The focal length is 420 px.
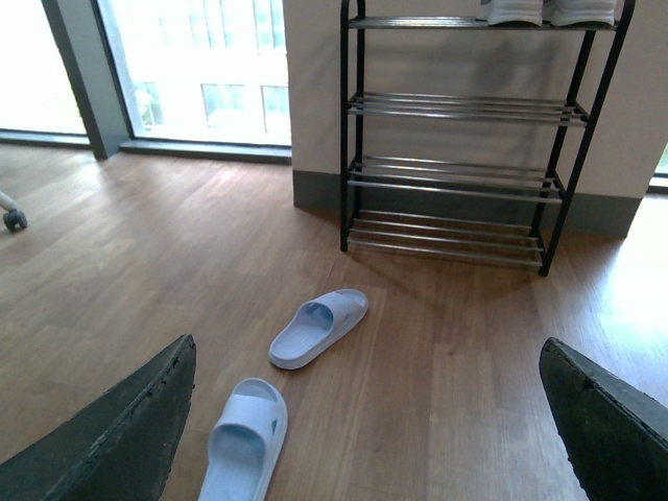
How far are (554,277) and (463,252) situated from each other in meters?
0.221

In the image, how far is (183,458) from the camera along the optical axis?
618 millimetres

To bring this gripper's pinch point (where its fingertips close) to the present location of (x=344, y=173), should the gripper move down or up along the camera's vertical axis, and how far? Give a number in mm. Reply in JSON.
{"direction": "up", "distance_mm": 217}

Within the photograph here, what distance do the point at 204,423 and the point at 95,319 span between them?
0.377 meters

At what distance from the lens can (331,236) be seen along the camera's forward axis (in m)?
1.156

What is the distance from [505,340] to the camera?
2.662 feet

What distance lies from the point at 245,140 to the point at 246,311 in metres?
1.032

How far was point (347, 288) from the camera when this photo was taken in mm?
953

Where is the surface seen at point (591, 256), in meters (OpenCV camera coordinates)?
(0.680, 0.002, 1.090)

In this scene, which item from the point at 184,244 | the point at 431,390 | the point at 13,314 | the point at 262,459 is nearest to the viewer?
the point at 262,459

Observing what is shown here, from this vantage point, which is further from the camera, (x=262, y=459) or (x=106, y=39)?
(x=106, y=39)

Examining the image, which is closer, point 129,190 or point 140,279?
point 140,279

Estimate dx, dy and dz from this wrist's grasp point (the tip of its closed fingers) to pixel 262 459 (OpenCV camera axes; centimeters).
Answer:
(-10.9, 26.7, 48.4)

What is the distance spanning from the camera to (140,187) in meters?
1.431

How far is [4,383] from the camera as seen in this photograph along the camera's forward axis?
0.730 m

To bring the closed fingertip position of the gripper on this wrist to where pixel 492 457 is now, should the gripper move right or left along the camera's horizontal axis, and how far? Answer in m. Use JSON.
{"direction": "right", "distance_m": 0.228}

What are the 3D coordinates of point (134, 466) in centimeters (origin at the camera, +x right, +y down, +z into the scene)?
(-3.6, 3.8, 7.4)

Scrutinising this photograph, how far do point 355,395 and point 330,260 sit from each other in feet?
1.349

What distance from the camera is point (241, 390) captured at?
674 mm

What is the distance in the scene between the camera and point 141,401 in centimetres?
7.4

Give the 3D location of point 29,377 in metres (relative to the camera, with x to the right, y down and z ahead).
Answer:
(-0.547, 0.219, 0.740)

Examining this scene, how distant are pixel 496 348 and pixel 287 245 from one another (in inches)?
22.61

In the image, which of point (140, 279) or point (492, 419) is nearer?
point (492, 419)

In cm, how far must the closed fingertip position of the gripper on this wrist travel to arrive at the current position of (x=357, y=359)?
69.9

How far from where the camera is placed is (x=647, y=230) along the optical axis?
122.0 cm

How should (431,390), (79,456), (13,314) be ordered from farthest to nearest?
(13,314) → (431,390) → (79,456)

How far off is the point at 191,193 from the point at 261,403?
3.113ft
